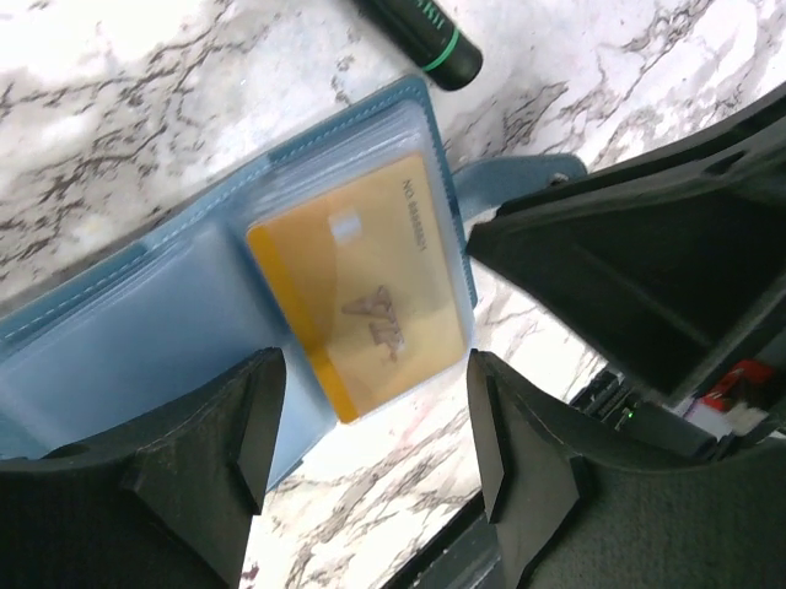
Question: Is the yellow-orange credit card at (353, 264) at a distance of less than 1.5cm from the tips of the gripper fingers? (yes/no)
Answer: no

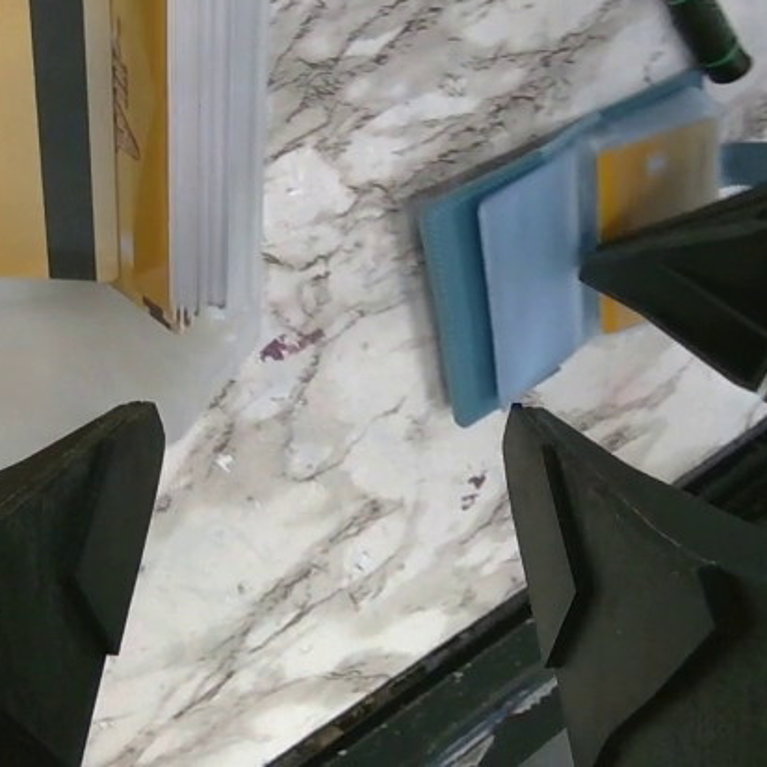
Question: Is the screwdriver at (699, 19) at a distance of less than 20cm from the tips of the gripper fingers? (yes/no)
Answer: no

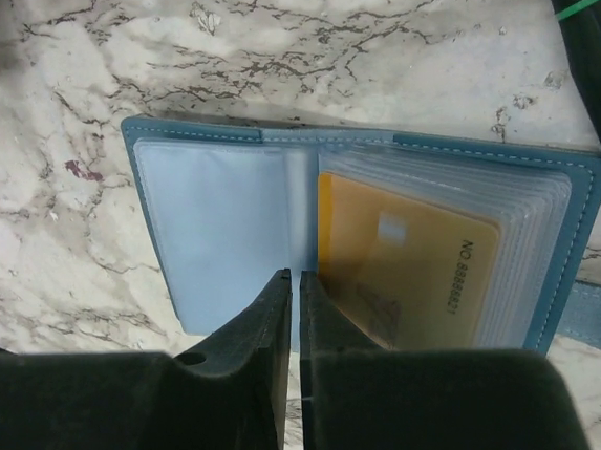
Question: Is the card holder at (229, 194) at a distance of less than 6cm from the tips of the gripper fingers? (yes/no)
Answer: yes

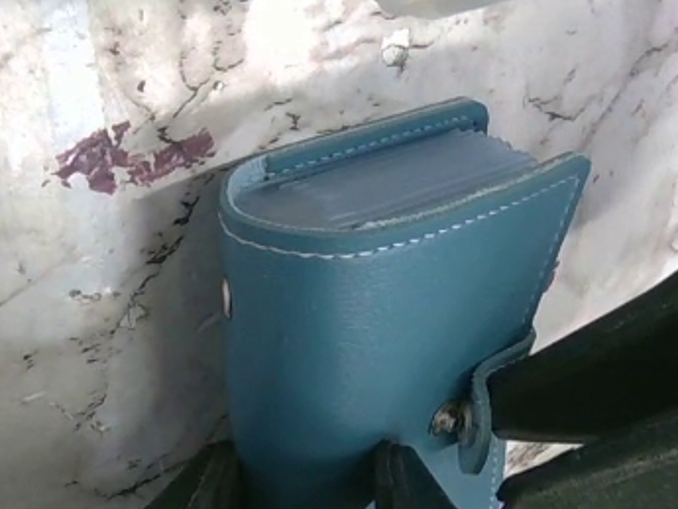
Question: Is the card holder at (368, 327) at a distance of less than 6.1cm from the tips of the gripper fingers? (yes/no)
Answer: yes

